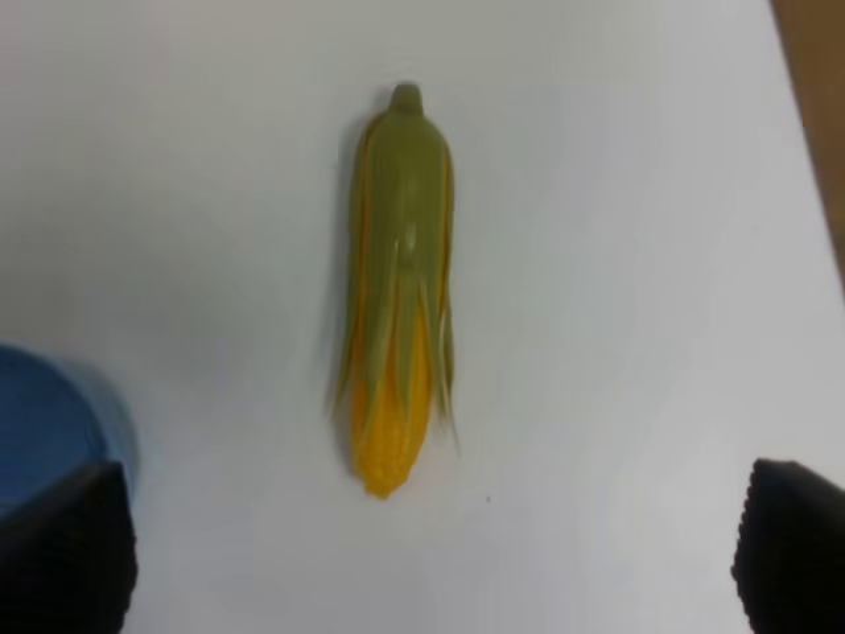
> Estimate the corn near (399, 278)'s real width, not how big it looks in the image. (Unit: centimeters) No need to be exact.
5cm
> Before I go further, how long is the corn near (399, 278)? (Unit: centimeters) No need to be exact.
20cm
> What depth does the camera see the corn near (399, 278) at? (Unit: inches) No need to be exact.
15in
